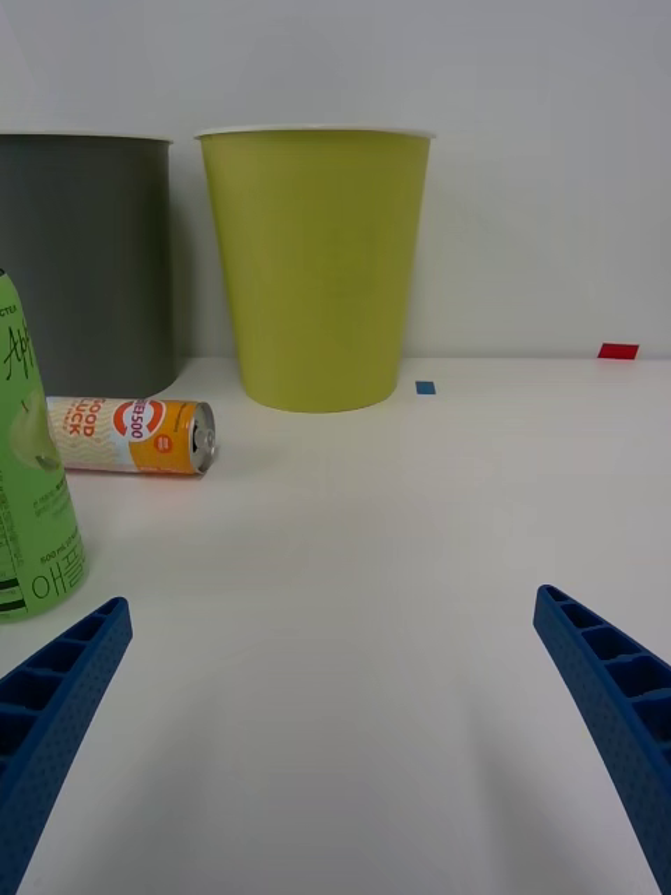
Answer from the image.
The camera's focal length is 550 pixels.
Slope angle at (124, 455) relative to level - 82°
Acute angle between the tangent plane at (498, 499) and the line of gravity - 90°
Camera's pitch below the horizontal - 27°
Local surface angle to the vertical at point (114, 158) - 5°
